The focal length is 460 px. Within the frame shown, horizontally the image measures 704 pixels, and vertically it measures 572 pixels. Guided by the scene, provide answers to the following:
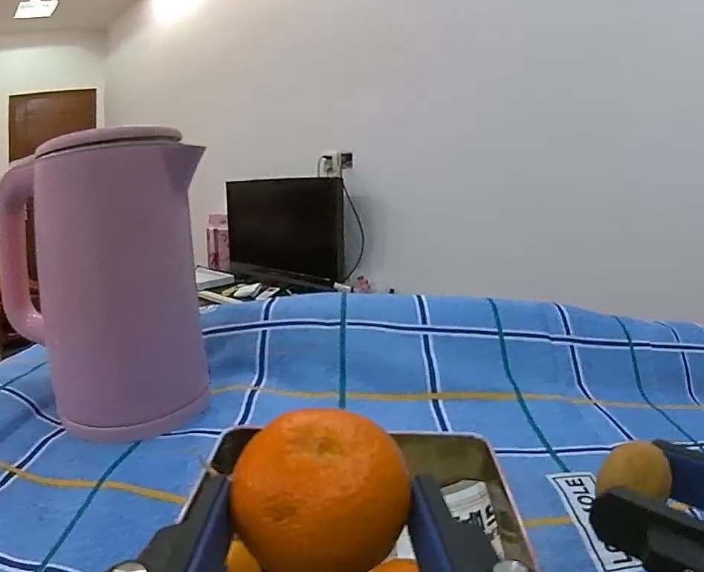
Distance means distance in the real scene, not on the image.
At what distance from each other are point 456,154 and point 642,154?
673 millimetres

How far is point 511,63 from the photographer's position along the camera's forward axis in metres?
1.396

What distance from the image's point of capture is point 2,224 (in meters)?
0.305

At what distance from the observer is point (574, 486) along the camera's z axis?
0.253 m

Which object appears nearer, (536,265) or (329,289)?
(536,265)

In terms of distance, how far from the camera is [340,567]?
89mm

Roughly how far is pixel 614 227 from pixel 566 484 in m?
1.269

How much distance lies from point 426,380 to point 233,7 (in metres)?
2.698

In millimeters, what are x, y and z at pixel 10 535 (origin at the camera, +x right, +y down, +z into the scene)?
(-196, 133, 175)

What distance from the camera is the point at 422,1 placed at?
1559 millimetres

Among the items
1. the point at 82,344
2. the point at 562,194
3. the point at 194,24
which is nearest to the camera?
the point at 82,344

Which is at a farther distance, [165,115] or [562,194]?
[165,115]

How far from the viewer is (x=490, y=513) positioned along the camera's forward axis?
20.9cm

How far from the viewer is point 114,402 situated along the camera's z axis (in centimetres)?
29.1

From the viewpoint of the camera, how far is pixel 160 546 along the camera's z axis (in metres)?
0.075

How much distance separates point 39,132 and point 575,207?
4.232 metres

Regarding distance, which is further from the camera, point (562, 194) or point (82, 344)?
point (562, 194)

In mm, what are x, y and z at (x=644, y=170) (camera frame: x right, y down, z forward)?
(901, -400, 1175)

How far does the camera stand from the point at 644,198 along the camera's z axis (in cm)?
119.0

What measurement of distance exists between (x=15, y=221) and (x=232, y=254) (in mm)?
2070

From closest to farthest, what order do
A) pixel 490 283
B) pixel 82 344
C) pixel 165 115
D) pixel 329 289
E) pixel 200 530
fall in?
1. pixel 200 530
2. pixel 82 344
3. pixel 490 283
4. pixel 329 289
5. pixel 165 115

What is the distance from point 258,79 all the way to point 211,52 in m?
0.553

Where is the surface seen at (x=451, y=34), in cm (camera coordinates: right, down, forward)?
(38.3, -97.1, 151.6)
